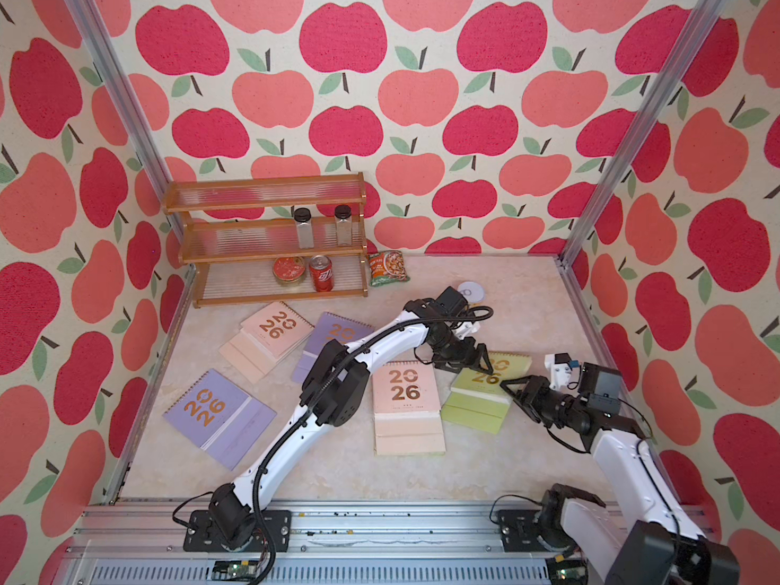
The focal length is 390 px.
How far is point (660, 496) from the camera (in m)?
0.472
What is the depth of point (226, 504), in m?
0.659
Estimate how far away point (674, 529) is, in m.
0.427
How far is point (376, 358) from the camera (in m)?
0.664
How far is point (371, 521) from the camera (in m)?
0.783
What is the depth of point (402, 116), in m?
0.945
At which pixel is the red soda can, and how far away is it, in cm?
(322, 270), 104.8 cm
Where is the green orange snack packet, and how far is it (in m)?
(386, 267), 1.168 m
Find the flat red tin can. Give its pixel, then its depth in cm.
(287, 271), 113.0 cm
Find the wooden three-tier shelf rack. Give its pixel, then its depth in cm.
(259, 240), 118.4 cm
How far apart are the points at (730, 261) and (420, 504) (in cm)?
74.6
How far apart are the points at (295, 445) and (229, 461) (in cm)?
27.9
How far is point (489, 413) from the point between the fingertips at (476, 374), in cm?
11.7
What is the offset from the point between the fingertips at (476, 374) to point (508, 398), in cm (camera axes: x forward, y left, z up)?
-12.0, -3.2, -2.5
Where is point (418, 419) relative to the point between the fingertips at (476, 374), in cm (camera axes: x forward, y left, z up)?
-5.2, 14.6, -9.1
